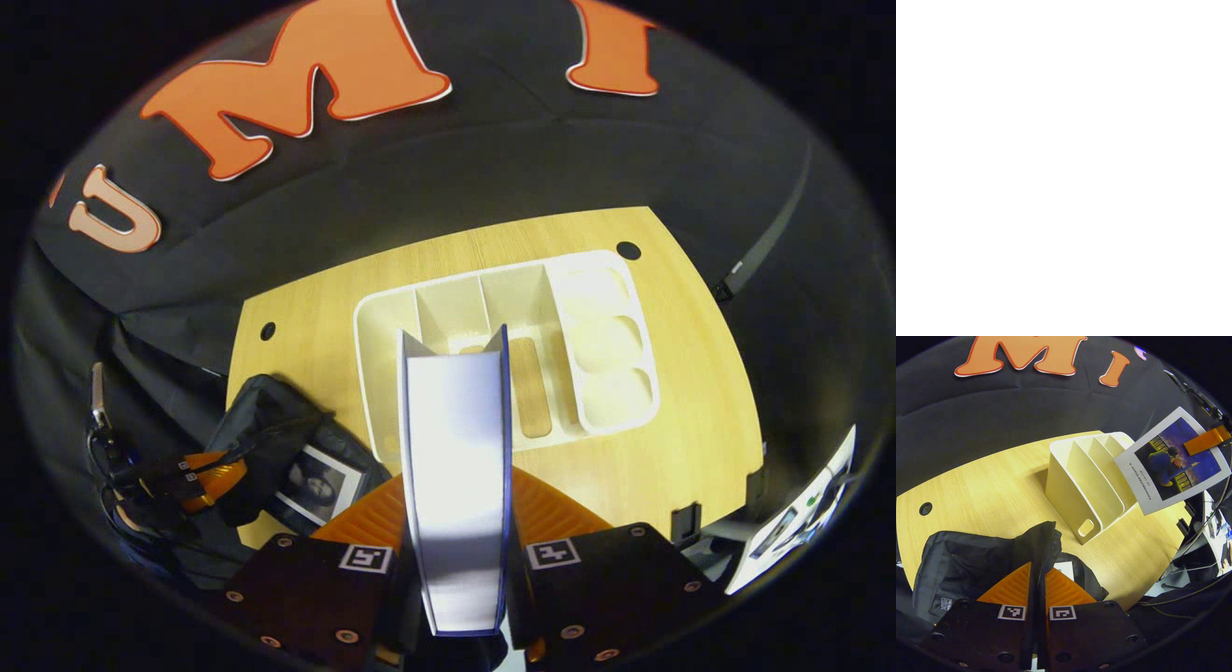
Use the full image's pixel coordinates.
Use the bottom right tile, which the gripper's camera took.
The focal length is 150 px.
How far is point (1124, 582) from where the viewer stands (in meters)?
0.376

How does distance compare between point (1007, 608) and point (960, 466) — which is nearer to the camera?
point (1007, 608)

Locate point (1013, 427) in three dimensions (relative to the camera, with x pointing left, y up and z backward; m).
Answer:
(0.173, 0.333, -0.472)

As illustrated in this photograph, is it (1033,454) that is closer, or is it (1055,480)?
(1055,480)

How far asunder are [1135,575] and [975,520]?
54.5 cm

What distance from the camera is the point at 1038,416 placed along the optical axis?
1.596 ft

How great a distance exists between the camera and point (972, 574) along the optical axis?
256 mm

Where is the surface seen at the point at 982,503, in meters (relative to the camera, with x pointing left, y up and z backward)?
(0.252, 0.004, -0.414)

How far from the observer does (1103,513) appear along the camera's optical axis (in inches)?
15.81

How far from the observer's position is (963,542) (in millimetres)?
286

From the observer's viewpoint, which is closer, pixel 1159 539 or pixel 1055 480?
pixel 1055 480

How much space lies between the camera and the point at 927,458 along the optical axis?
323 millimetres

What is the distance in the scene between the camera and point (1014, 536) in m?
0.383

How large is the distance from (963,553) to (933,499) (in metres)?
0.288

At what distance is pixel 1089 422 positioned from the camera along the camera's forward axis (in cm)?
68.2

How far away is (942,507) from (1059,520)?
0.392 metres

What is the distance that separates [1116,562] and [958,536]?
45.2 cm
